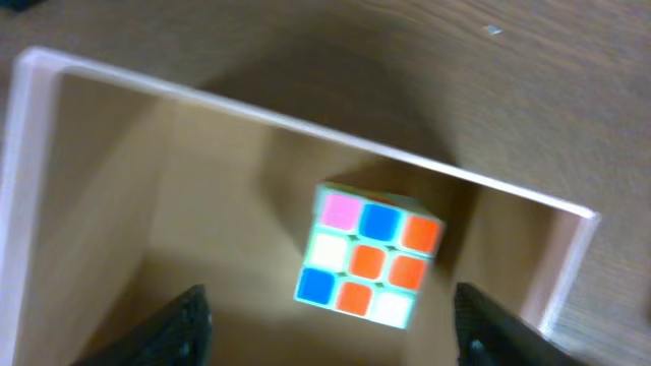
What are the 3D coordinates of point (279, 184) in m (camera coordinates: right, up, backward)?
(-0.027, -0.002, -0.210)

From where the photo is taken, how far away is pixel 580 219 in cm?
10.9

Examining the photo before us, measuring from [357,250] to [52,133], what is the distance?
128 mm

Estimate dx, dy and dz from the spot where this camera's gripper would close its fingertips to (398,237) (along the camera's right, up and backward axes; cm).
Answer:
(3.6, 0.9, -6.0)

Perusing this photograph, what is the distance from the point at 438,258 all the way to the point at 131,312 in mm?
205

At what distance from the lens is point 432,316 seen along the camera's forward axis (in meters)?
0.217

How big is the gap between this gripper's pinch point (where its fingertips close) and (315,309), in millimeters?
135

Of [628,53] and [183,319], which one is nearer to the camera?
[183,319]

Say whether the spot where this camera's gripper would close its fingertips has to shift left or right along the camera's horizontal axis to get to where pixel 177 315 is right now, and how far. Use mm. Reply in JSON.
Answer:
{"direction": "left", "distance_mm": 33}

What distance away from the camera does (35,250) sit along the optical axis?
12.3 cm

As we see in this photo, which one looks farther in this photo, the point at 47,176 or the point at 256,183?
the point at 256,183

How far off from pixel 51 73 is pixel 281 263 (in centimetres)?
15.5

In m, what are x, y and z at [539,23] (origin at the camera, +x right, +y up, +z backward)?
(0.130, 0.094, -0.195)

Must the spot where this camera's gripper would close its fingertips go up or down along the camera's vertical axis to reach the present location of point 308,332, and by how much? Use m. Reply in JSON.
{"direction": "down", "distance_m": 0.067}

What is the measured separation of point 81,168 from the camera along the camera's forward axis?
135 millimetres

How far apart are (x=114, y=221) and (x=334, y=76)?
0.480ft

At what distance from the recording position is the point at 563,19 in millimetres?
195

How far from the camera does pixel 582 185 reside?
0.676 ft

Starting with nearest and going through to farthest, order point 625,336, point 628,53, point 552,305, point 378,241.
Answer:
point 552,305 < point 378,241 < point 628,53 < point 625,336

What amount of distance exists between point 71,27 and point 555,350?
274 millimetres

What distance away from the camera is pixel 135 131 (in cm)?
16.5

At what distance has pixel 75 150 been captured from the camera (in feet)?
0.419

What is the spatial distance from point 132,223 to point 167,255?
0.038 m

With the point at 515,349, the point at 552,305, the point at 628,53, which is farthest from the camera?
the point at 628,53

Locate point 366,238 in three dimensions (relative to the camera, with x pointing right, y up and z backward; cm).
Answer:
(2.1, -2.7, -15.5)

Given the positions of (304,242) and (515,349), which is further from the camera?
(304,242)

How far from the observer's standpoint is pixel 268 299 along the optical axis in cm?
21.9
